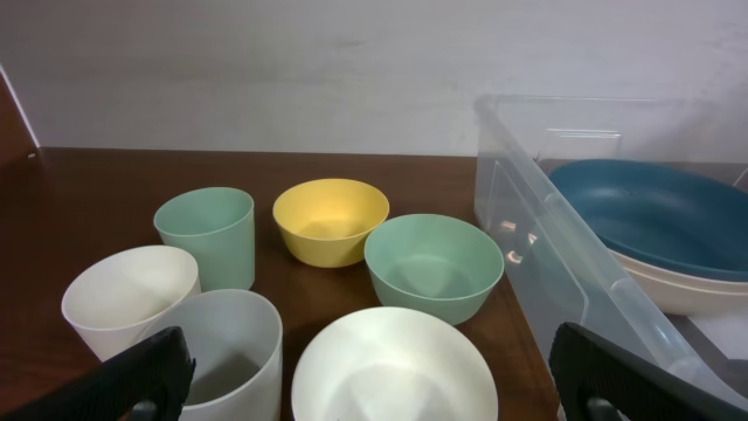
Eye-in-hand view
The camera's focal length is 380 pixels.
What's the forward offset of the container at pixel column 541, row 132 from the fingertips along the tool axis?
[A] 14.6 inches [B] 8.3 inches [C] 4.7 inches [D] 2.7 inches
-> A
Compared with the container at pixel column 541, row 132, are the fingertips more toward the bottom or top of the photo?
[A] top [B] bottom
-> B
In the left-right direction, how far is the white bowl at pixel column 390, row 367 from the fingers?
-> right: 0.5 inches
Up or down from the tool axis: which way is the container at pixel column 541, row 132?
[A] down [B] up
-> A
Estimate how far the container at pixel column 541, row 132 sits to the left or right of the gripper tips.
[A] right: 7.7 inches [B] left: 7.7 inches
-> A
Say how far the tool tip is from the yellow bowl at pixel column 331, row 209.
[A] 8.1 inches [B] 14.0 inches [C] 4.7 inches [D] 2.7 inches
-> B
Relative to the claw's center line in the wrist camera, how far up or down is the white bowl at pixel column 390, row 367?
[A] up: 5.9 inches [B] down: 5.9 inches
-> B
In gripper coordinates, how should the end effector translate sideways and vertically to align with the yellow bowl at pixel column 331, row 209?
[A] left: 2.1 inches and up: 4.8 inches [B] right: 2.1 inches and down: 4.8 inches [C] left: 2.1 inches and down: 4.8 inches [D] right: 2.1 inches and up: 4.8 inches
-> C
